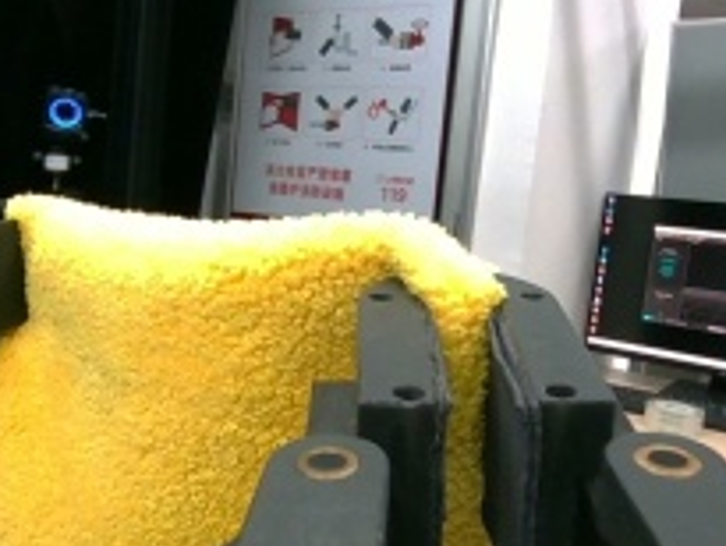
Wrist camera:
Input: Straight-line distance, the spot at pixel <600, 515> to the towel at <182, 413>, in m? Format: JSON
Output: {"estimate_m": 0.087}
Input: how about the towel at <182, 413>, is it farther than 0.28 meters from the camera
Format: JSON
Output: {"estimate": false}
Input: Need depth of the spot at pixel <164, 288> from the camera. In m, please. Format: JSON
Output: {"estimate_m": 0.138}
Input: How far from the camera would you say the spot at pixel <214, 189> is, in m? Format: JSON
Output: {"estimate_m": 1.747}
